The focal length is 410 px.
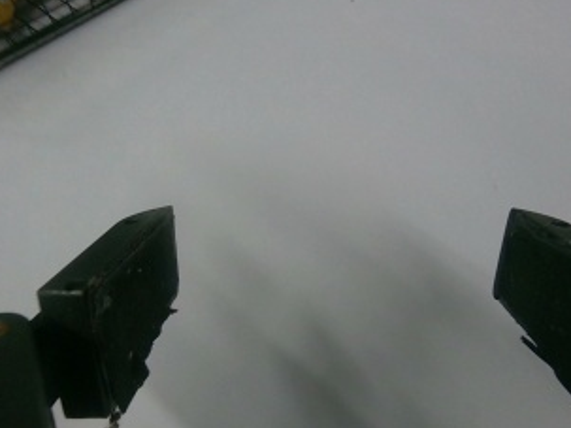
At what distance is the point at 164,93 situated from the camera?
21.6 centimetres

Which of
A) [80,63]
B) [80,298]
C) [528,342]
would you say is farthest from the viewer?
[80,63]

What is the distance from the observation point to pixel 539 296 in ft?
0.257

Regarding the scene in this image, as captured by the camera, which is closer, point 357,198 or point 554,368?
point 554,368

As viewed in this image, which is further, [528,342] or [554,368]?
[528,342]

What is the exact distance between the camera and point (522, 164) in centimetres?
19.0

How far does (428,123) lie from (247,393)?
0.150 m

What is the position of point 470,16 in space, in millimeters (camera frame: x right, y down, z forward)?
(114, -122, 248)

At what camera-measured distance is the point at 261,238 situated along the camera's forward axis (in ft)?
0.563

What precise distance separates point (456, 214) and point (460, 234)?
10 millimetres

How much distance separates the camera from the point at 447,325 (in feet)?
0.499

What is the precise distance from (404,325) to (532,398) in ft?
0.159

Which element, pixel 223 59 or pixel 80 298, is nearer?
pixel 80 298

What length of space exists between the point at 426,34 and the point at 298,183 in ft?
0.433

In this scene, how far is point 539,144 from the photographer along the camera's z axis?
0.642 feet

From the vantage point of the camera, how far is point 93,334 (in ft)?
0.208

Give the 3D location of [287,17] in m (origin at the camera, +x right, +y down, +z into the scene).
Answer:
(0.001, -0.119, 0.248)

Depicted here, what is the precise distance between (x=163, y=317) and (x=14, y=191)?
0.466 feet

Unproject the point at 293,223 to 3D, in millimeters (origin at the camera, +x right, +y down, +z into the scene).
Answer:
(3, 4, 175)

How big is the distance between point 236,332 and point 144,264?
82 mm

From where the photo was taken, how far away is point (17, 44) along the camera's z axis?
0.750ft

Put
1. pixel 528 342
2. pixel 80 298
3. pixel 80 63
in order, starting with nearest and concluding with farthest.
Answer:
1. pixel 80 298
2. pixel 528 342
3. pixel 80 63

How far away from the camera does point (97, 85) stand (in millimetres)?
219
